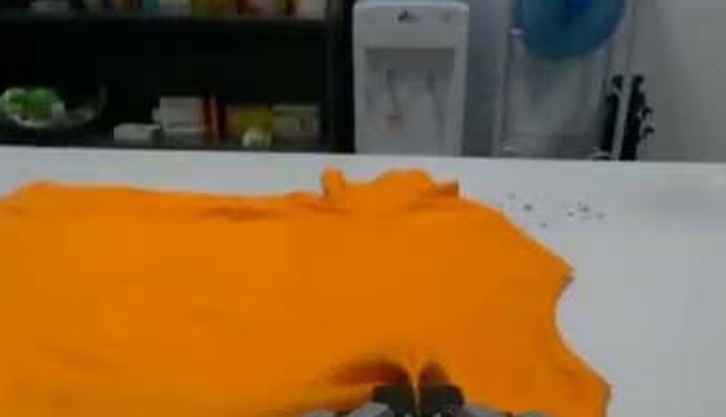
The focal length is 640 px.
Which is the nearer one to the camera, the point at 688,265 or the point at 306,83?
the point at 688,265

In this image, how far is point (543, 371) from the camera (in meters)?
0.374

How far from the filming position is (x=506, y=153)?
194.7cm

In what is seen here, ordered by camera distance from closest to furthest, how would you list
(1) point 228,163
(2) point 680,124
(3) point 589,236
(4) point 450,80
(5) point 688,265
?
(5) point 688,265 → (3) point 589,236 → (1) point 228,163 → (4) point 450,80 → (2) point 680,124

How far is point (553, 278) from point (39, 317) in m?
0.376

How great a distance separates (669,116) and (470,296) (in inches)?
69.54

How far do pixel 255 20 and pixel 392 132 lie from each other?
1.602 feet

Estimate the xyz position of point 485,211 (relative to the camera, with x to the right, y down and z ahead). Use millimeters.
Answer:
(117, 3, 608)

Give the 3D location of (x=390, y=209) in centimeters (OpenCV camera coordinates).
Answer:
(2.8, 0.2, 62.2)

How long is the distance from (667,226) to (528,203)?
5.12 inches

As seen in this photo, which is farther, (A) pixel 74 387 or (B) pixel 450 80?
(B) pixel 450 80

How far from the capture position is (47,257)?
53.9cm

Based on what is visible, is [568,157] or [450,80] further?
[568,157]

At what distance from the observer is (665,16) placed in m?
1.866

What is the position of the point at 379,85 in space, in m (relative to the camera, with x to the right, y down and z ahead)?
(0.045, -0.320, 1.702)

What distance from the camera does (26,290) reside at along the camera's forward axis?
1.608 feet

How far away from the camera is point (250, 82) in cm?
209.3

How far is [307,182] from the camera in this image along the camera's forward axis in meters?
0.701

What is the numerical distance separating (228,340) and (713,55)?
1.930 metres

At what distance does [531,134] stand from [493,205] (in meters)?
1.479

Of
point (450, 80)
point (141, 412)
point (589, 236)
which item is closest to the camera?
point (141, 412)

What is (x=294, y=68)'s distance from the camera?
205.8cm

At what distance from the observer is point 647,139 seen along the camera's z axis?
1994 millimetres
